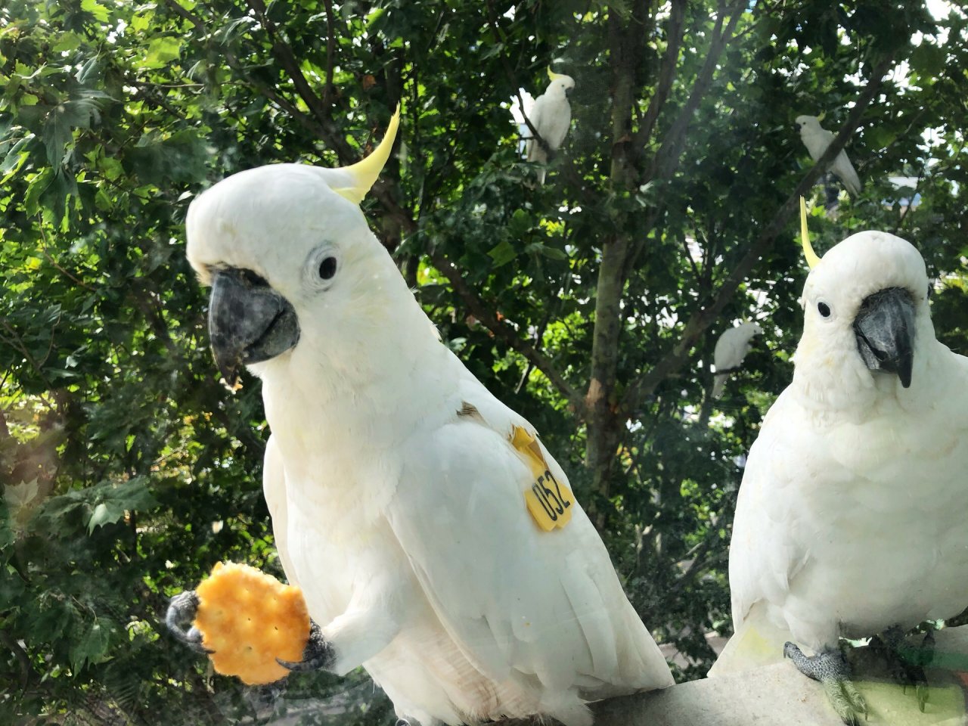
Checking the yellow wing tag against the round cracker held in claw, the farther from the camera turns out to be the yellow wing tag.
Side to side, the width of the round cracker held in claw is about 48 mm.
The Euclidean distance from the yellow wing tag at column 543, row 486 to the round cracker held in claw at column 251, row 622 measures 142 mm.
